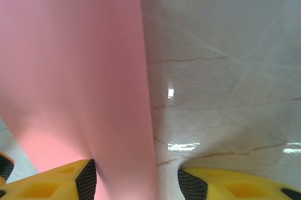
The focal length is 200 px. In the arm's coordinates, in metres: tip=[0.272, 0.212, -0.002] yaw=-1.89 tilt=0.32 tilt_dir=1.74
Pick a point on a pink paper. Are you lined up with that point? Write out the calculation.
Pink paper: pixel (71, 74)
Going straight down, the gripper lands at: (141, 168)
Offset right in the picture ≈ -0.019 m
Offset up in the picture ≈ 0.053 m
Picture right, in the arm's axes = (cos(yaw), sin(yaw)) = (cos(-1.89), sin(-1.89)) = (-0.314, -0.949)
Picture up, in the arm's axes = (-sin(yaw), cos(yaw)) = (0.949, -0.314)
Move = offset right × picture right + offset up × picture up = -0.019 × (-0.314, -0.949) + 0.053 × (0.949, -0.314) = (0.056, 0.001) m
Goal = tip + move = (0.272, 0.212) + (0.056, 0.001) = (0.328, 0.213) m
Distance to move = √(0.056² + 0.001²) = 0.056 m
Lined up (within 0.02 m)? 0.056 ≥ 0.02, so no
